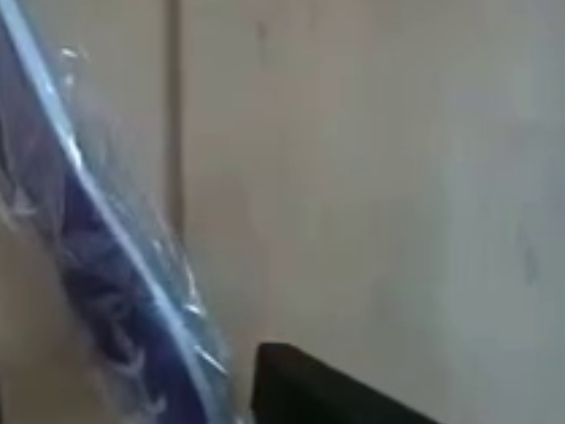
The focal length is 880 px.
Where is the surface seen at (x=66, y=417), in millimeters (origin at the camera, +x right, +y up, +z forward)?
(-22, -21, 89)

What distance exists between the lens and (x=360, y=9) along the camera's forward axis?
0.102m

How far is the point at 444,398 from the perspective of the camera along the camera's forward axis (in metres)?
0.106

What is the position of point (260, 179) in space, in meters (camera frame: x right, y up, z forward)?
(-0.003, 0.003, 0.097)

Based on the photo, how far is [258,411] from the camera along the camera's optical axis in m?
0.103

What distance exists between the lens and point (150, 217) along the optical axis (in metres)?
0.091

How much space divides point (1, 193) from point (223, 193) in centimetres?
2.4

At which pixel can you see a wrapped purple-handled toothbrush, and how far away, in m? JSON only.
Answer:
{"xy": [74, 276], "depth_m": 0.088}

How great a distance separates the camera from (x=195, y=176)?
9.4cm

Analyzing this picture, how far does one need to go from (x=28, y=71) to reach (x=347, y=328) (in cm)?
4.5

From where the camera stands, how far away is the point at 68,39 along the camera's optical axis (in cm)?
8.8

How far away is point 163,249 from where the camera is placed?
0.092 metres

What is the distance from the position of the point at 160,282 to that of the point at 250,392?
0.016 m

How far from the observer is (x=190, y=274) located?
0.094m
